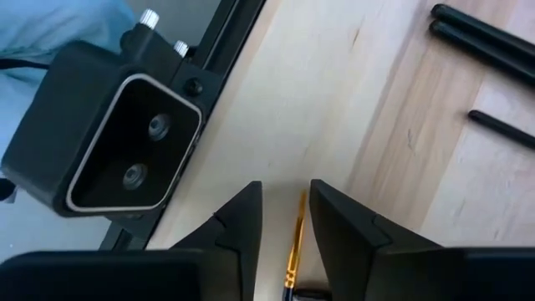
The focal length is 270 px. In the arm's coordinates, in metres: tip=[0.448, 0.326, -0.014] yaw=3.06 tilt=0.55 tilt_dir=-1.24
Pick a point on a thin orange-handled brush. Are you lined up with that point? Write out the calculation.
Thin orange-handled brush: pixel (297, 242)
Spot straight below the gripper: (292, 195)
Offset right in the picture ≈ 0.002 m
Offset up in the picture ≈ -0.017 m
Picture right, in the arm's axes = (cos(yaw), sin(yaw)) = (cos(3.06), sin(3.06)) = (-0.997, 0.082)
Picture up, in the arm's axes = (-sin(yaw), cos(yaw)) = (-0.082, -0.997)
Move = offset right × picture right + offset up × picture up = 0.002 × (-0.997, 0.082) + (-0.017) × (-0.082, -0.997) = (-0.001, 0.017) m
Goal = tip + move = (0.448, 0.326) + (-0.001, 0.017) = (0.447, 0.343) m
Length of the move = √((-0.001)² + 0.017²) = 0.017 m
Lined up (within 0.02 m)? 0.017 < 0.02, so yes
